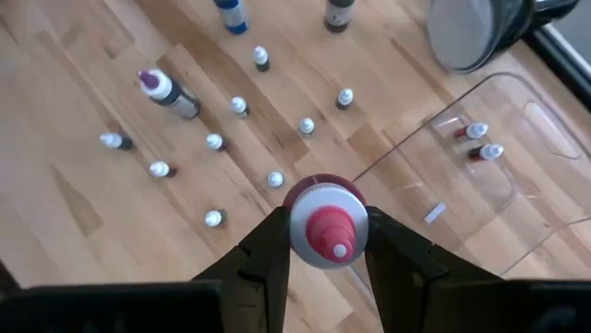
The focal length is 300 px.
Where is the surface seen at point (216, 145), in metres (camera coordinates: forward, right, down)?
(0.367, -0.104, -0.028)

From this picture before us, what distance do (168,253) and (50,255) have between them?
157 mm

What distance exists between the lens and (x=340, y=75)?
40.8 cm

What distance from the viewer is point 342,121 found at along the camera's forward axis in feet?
1.323

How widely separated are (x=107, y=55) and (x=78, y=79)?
5.1cm

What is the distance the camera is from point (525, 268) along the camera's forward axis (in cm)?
39.0

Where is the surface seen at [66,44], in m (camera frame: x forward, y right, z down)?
(0.414, -0.327, -0.172)

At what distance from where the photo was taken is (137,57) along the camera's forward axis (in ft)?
1.350

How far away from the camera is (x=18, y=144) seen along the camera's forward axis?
404mm

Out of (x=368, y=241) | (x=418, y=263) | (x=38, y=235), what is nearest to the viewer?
(x=418, y=263)

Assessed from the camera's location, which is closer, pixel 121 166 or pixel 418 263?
pixel 418 263

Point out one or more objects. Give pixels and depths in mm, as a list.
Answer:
- red-tipped dropper bottle (329, 222): 91 mm

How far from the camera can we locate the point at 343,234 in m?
0.088

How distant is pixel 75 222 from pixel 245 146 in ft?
0.808

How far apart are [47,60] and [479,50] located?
0.556m

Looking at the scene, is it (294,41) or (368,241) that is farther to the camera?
(294,41)

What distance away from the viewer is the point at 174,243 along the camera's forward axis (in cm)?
39.2

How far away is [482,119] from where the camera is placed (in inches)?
15.90
